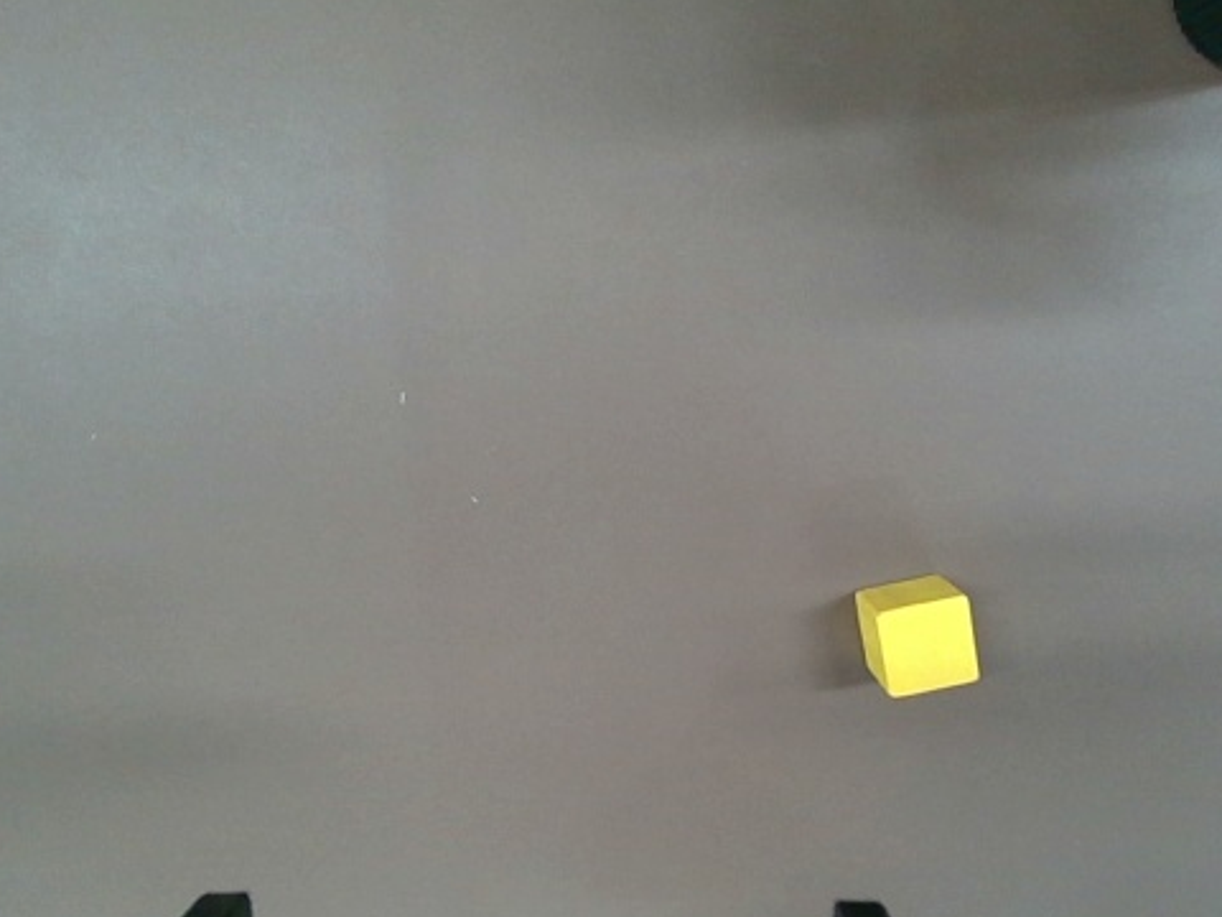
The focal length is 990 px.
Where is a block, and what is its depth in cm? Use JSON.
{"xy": [912, 620], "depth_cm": 51.7}
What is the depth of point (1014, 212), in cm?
51.3
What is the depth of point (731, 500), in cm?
54.8
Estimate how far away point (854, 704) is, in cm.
57.7
